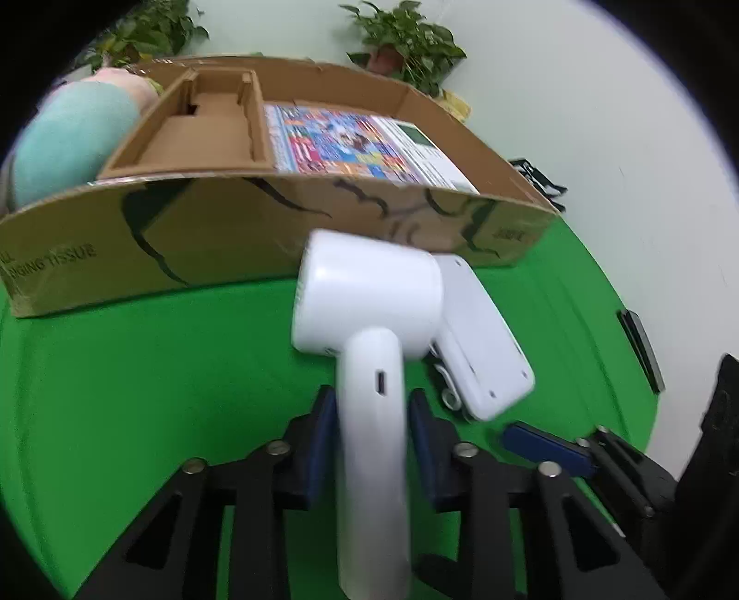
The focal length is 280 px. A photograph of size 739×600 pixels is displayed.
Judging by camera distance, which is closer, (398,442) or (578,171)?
(398,442)

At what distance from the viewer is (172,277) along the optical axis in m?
0.120

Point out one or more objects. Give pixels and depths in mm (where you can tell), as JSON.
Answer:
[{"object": "colourful booklet", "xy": [342, 143], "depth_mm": 206}, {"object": "cardboard insert", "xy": [194, 134]}, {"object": "white hair dryer", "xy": [370, 296], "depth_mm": 108}]

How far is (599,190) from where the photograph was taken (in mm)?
454

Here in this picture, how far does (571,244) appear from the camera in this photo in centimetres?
46.7

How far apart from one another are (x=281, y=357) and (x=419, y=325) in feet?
0.229

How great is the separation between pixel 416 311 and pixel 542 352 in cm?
18.2

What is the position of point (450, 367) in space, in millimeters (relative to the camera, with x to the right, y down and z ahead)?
(40, 22, 142)

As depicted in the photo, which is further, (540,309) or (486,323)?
(540,309)

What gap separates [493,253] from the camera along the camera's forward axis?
21.5cm

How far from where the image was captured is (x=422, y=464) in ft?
0.262

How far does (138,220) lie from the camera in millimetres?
82

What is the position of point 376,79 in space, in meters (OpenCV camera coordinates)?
(0.009, -0.395, 0.343)

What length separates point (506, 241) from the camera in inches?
8.06

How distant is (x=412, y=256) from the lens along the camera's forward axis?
0.389 ft

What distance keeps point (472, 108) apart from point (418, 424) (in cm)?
105.6

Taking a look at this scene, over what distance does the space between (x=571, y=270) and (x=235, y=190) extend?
0.476 metres

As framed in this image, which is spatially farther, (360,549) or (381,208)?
(381,208)
